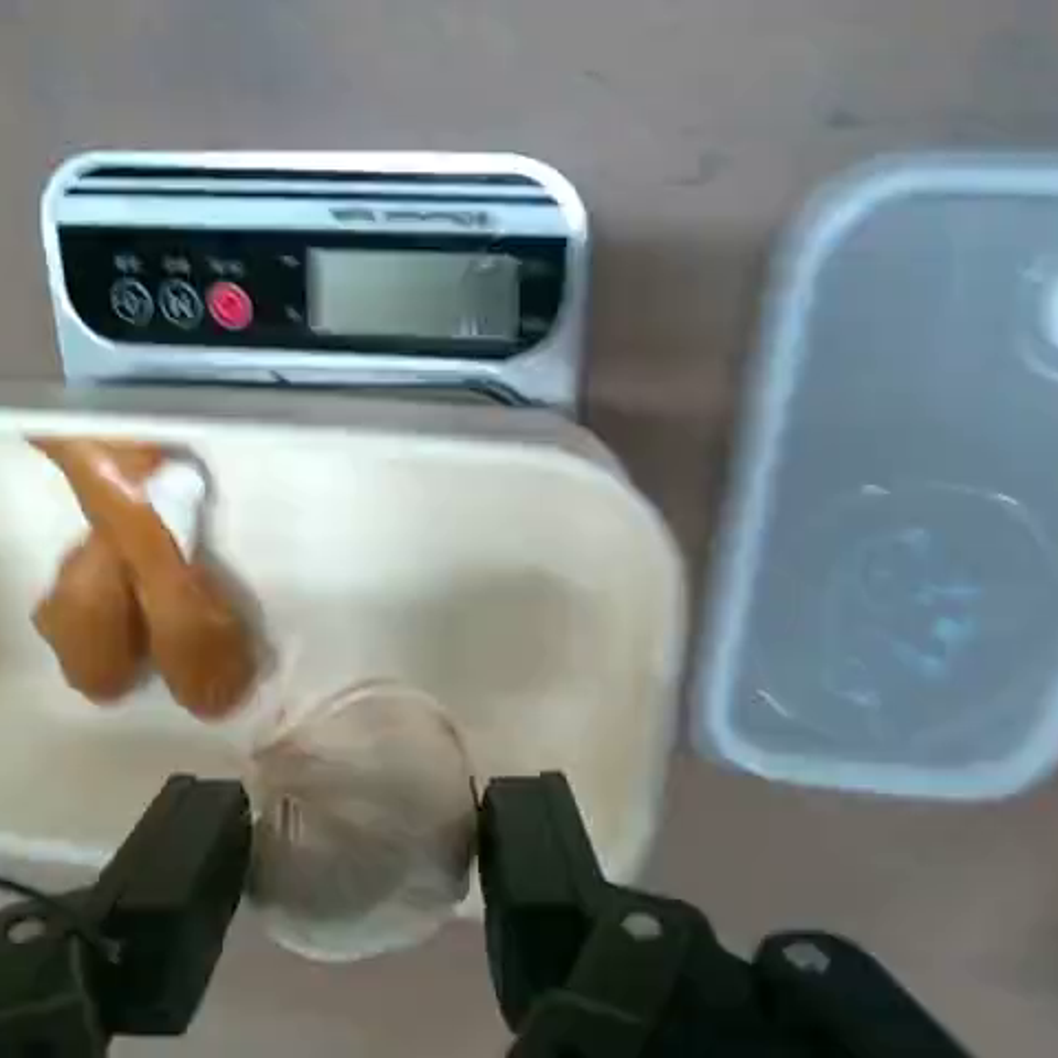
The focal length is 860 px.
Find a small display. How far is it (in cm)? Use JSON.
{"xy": [364, 292], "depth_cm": 22.7}
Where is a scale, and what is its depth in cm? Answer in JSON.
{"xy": [325, 270], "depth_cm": 22.7}
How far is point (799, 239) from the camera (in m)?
0.223
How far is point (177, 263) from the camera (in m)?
0.231
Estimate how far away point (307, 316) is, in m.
0.232
